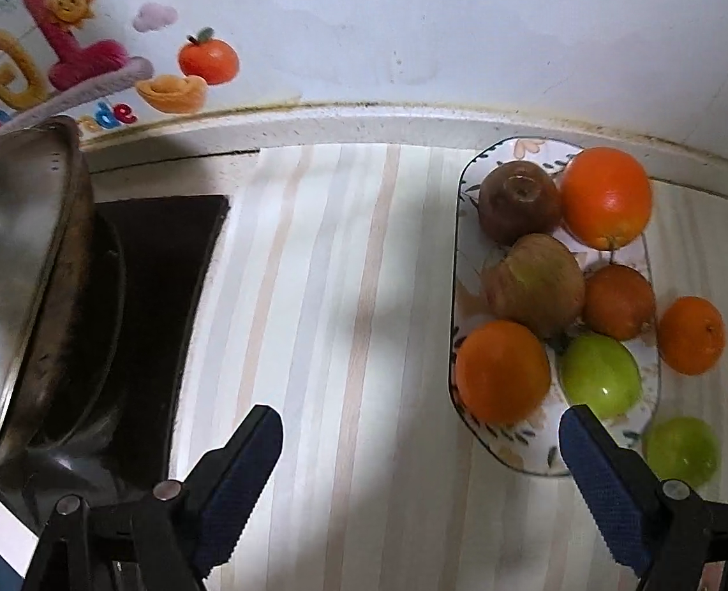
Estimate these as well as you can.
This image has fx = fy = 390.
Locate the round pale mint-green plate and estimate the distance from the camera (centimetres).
round pale mint-green plate not found
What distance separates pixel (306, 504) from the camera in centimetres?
roughly 25.4 centimetres
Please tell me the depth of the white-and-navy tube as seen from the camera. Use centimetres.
no white-and-navy tube visible
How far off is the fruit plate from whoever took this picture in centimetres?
roughly 27.4 centimetres
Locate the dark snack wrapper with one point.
can't see any dark snack wrapper
